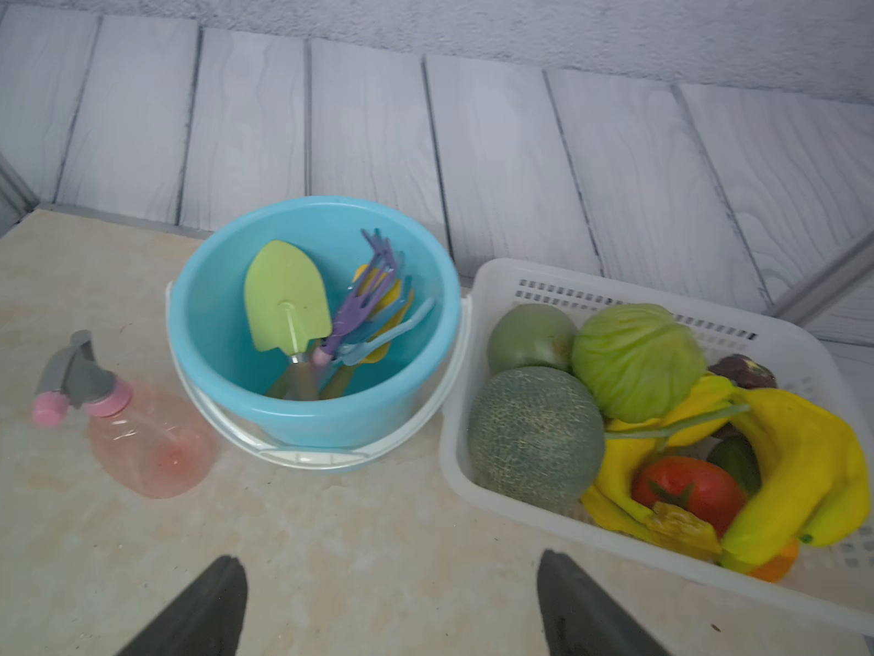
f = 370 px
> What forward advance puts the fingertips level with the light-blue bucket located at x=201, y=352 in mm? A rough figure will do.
158mm
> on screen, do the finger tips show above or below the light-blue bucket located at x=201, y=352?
below
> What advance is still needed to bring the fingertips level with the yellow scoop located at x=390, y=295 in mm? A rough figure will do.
250mm
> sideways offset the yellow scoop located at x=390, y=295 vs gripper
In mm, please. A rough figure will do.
left by 5mm
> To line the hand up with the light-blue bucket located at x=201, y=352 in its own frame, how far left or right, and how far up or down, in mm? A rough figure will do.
left by 131mm, down by 24mm
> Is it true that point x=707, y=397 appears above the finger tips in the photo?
yes
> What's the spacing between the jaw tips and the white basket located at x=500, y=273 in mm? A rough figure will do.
363mm
